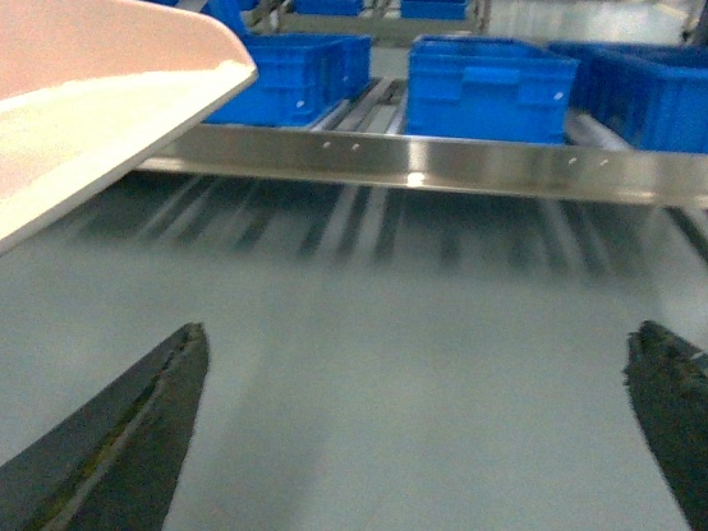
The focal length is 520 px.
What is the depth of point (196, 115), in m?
0.27
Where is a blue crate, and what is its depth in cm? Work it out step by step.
Location: (476, 87)
Edges: (409, 83), (567, 94)
Size in the image = sqrt((567 - 409)^2 + (94 - 83)^2) = 158 px
Physical size: about 30.1 cm
Depth = focal length * physical size / size in the image = 520 * 30.1 / 158 = 99.1 cm
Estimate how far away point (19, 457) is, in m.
0.07
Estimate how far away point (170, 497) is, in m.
0.09
